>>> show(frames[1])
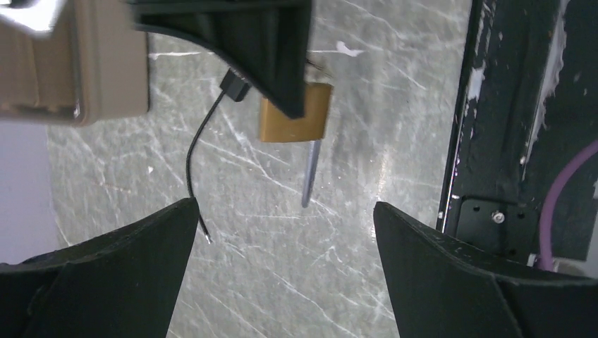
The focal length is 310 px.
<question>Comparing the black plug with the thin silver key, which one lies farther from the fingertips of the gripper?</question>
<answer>black plug</answer>
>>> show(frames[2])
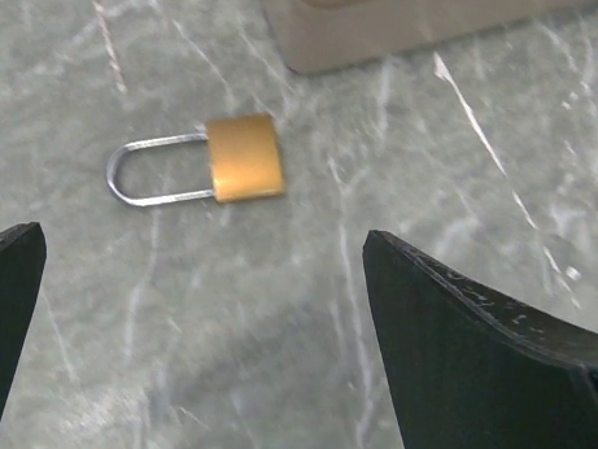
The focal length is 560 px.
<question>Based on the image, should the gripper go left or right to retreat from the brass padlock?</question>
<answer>left</answer>
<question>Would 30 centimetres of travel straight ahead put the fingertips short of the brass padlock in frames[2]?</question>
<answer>No.</answer>
